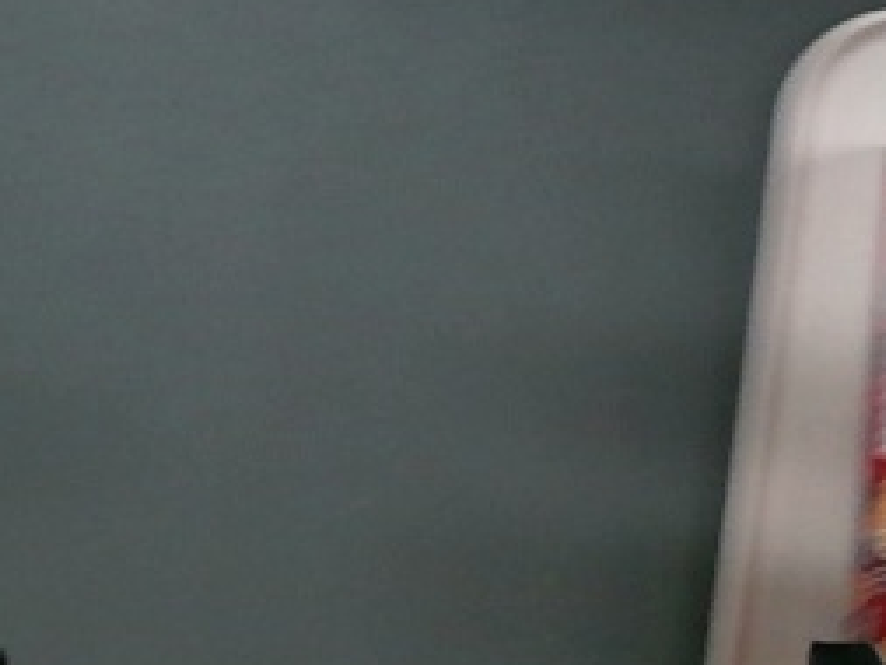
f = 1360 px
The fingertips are 254 mm off the tabletop.
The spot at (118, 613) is 0 mm above the tabletop.
